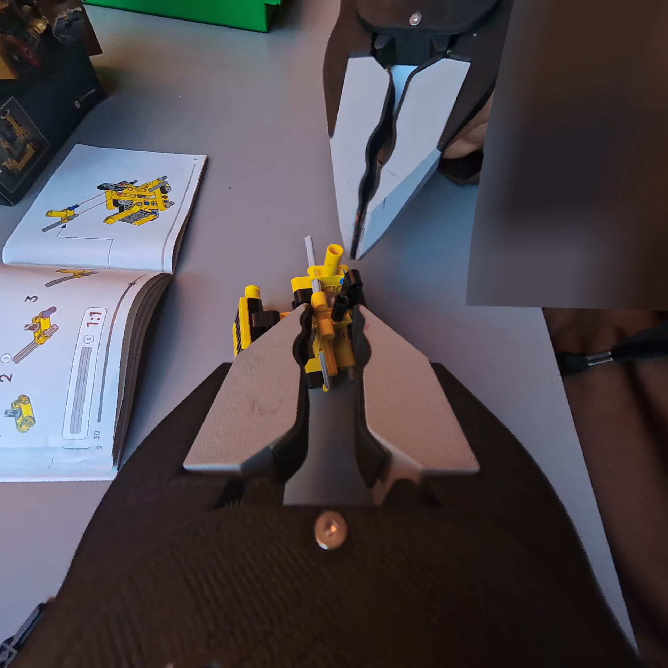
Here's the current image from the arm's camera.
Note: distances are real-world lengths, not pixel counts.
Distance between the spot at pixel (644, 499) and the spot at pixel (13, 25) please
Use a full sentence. Measured point to point, the spot at pixel (644, 499) and the spot at pixel (13, 25) are 481 millimeters apart.
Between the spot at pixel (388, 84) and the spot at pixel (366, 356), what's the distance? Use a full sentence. The distance from the spot at pixel (388, 84) to the spot at pixel (366, 356) is 143 millimeters.
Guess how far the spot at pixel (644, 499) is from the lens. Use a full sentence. The spot at pixel (644, 499) lies at roughly 158 millimeters from the camera.
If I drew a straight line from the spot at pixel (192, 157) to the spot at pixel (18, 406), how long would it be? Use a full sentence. The real-world distance between the spot at pixel (192, 157) and the spot at pixel (18, 406) is approximately 208 millimeters.
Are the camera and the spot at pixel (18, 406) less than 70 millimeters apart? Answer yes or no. no
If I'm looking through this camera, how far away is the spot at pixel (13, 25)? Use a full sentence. The range from the camera to the spot at pixel (13, 25) is 180 millimeters.
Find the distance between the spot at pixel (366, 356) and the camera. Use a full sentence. The range from the camera to the spot at pixel (366, 356) is 101 millimeters.
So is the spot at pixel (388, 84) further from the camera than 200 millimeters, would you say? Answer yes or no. no
